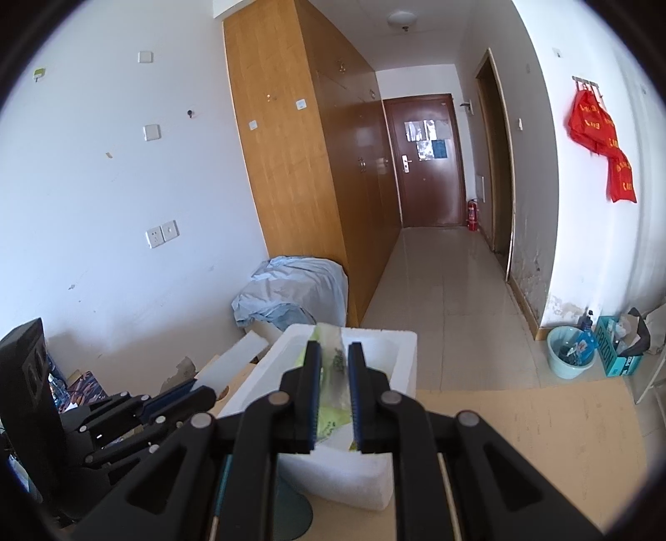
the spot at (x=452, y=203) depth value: 132 inches.
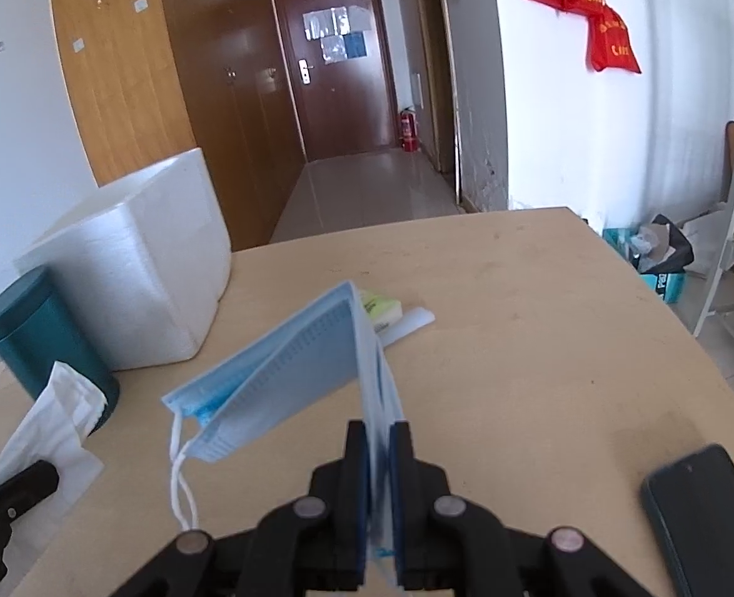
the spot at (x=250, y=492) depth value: 8 inches.
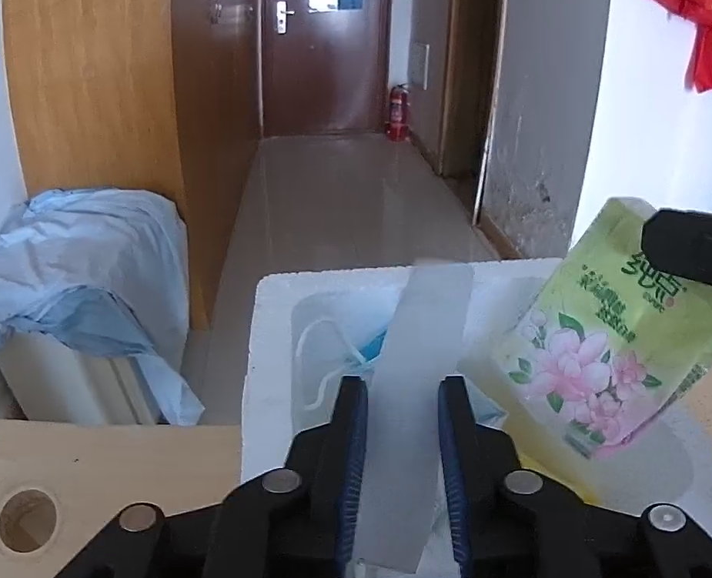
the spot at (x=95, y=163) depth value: 50 inches.
